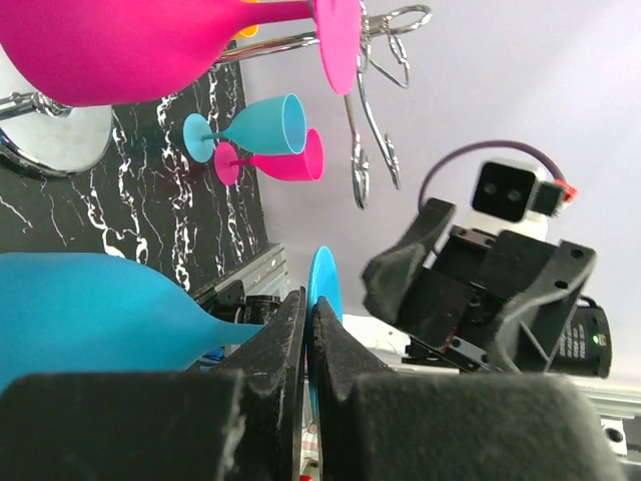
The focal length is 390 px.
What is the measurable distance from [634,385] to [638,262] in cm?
25.2

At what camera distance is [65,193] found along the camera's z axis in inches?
15.82

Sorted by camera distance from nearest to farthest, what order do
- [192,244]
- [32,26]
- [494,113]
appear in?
[32,26] → [192,244] → [494,113]

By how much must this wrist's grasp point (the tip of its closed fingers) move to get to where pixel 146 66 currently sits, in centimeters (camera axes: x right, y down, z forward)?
(-8.1, -10.7, 4.4)

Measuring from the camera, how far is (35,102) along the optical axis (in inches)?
13.89

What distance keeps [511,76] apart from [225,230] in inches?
20.86

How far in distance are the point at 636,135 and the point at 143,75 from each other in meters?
0.693

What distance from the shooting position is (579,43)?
0.574 meters

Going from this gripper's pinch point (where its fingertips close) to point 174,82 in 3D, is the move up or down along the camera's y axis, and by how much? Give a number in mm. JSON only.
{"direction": "up", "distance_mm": 105}

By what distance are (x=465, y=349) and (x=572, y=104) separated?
538mm

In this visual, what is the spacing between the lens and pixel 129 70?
19.3cm

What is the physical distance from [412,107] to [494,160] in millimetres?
431

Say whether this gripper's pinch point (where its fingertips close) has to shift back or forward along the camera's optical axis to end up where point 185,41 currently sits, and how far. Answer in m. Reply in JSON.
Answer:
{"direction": "forward", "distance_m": 0.039}

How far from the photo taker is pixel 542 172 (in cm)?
28.7

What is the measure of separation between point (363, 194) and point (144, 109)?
1.311 ft

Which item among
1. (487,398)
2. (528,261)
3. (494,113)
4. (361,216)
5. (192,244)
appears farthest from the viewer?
(361,216)

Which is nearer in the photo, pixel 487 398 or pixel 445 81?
pixel 487 398

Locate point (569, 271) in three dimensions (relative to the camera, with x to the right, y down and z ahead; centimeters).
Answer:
(15.4, 1.7, 23.3)

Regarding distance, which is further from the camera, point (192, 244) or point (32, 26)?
point (192, 244)

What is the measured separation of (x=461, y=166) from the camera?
0.688 metres

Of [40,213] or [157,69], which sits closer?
[157,69]

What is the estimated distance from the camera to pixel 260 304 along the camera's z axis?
56.9 cm

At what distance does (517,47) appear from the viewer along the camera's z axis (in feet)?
1.982

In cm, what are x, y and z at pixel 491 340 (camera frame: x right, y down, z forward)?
(8.1, 4.4, 17.7)

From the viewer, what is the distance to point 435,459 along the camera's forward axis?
0.029m

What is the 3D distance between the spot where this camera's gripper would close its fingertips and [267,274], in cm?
67.5

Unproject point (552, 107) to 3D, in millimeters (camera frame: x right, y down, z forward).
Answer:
(376, -213, 610)
